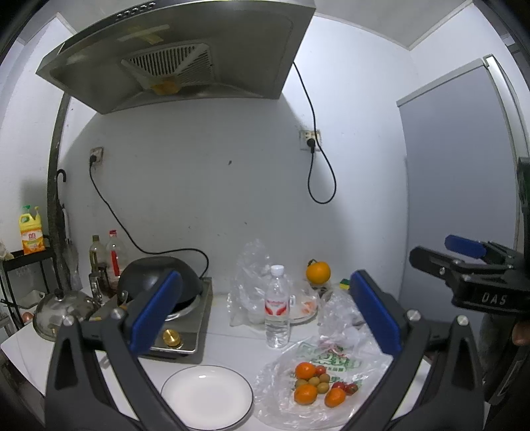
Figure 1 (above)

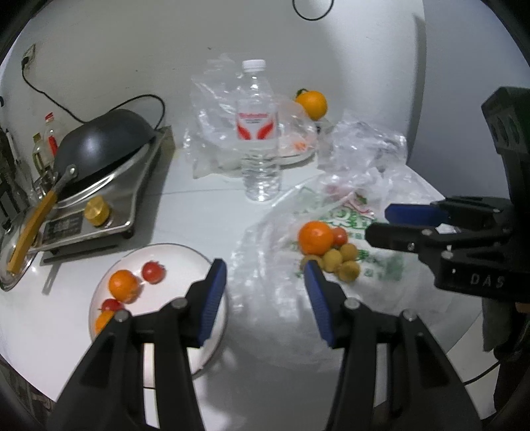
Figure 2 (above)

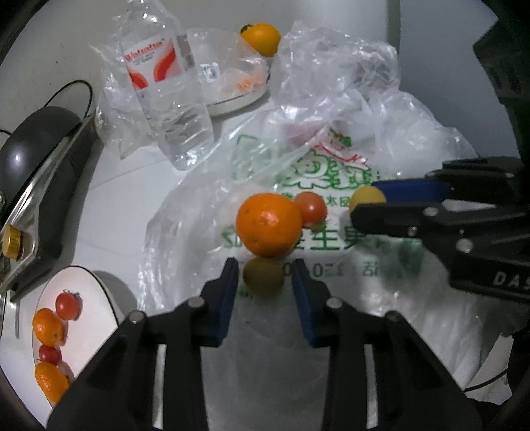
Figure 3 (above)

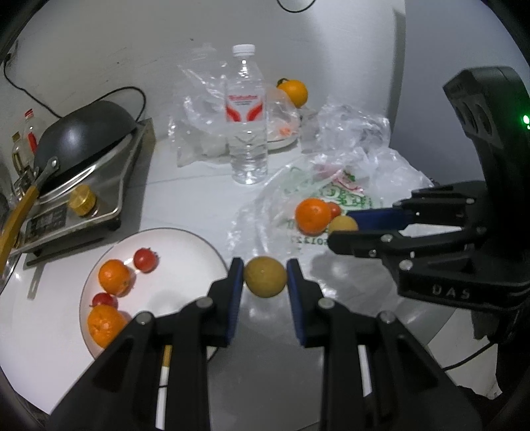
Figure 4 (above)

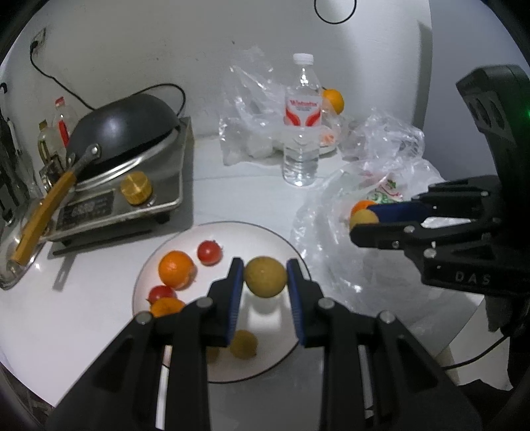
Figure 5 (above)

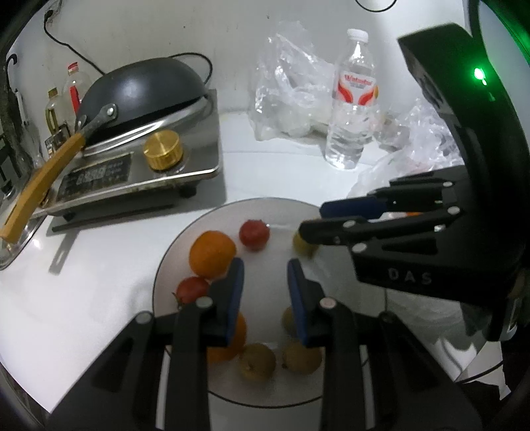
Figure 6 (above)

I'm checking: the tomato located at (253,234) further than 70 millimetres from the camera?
Yes.

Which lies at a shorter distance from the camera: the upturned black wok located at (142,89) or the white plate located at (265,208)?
The white plate sits closer.

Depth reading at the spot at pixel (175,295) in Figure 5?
185 millimetres.

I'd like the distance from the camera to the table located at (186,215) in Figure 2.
Roughly 327 millimetres.

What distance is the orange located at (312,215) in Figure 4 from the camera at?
I'd say 234 millimetres.

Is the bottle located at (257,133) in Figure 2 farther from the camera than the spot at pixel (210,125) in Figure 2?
No.

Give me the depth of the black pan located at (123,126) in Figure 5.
It's 282 millimetres away.

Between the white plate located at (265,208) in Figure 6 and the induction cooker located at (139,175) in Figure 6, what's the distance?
Just about 134 millimetres.

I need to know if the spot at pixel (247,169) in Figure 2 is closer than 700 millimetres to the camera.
Yes.

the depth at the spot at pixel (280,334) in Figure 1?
Roughly 454 millimetres.

